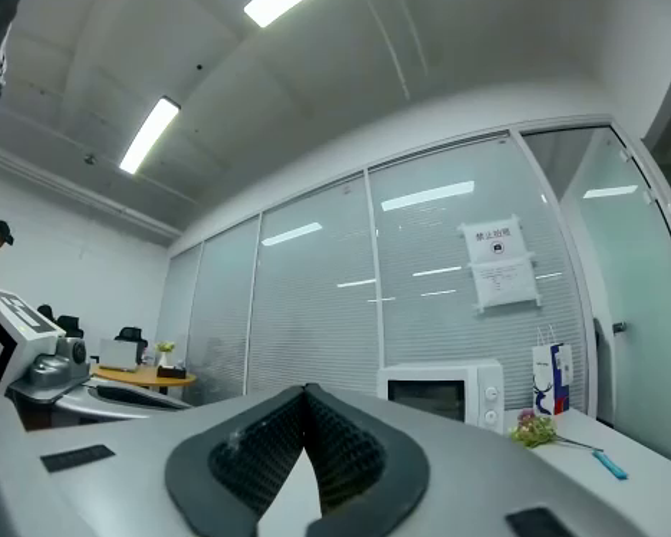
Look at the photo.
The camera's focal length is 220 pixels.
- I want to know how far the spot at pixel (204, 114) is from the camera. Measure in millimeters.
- 2056 millimeters.
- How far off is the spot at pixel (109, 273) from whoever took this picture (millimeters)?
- 2178 millimeters.
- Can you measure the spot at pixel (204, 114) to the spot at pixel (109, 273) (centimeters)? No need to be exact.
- 262 centimeters.
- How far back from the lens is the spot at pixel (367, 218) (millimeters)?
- 1470 millimeters.
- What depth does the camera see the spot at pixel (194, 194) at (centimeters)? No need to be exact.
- 320 centimeters.
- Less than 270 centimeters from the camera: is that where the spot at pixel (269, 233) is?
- Yes.
